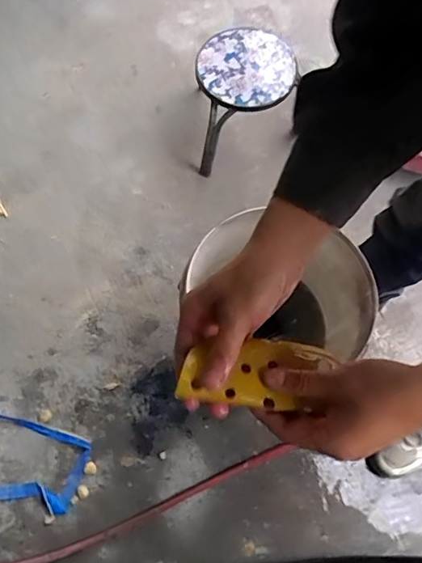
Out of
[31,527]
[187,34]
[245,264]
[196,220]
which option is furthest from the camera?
[187,34]

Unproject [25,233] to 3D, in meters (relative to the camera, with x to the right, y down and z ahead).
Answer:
(-0.444, -0.115, 1.128)

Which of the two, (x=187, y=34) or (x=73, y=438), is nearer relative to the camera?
(x=73, y=438)

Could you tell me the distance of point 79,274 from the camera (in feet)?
3.627

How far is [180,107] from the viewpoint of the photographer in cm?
126.4

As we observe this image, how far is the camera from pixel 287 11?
139.4 cm

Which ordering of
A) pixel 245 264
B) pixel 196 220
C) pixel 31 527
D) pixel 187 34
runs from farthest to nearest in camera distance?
1. pixel 187 34
2. pixel 196 220
3. pixel 31 527
4. pixel 245 264

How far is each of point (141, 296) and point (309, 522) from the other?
58.2 cm

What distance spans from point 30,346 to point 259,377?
0.785 meters

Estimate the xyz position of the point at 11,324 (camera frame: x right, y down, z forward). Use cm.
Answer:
(-44.5, 9.6, 105.3)

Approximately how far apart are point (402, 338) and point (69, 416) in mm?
751

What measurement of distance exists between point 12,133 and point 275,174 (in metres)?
0.660

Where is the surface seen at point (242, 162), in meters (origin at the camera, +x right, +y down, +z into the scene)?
(0.079, -0.301, 1.230)

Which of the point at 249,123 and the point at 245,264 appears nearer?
the point at 245,264

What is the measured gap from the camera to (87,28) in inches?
51.97

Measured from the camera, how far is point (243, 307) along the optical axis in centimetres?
36.8

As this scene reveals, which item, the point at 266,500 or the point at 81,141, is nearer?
the point at 266,500

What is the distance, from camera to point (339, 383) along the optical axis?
0.363m

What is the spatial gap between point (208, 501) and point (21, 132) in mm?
954

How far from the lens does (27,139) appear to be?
1164 mm

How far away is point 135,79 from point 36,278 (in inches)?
23.37

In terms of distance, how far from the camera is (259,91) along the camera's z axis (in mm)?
1051

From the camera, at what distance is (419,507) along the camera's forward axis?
100.8 cm
